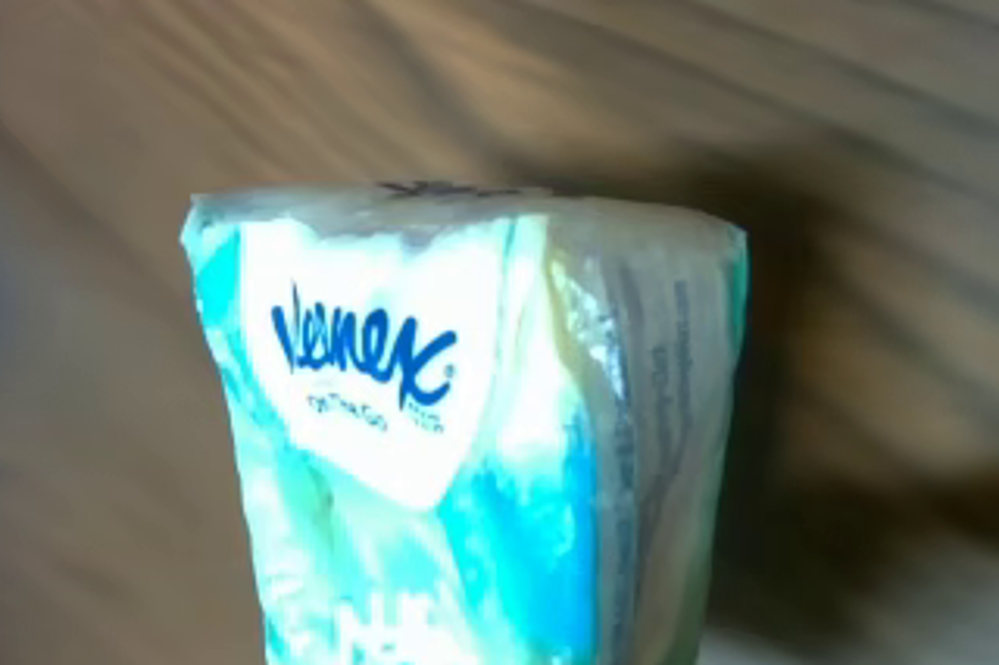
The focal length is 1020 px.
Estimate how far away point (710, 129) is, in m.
0.11
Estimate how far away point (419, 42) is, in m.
0.14
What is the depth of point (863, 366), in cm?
10.7
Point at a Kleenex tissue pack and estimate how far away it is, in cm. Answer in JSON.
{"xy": [472, 338], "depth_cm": 7.9}
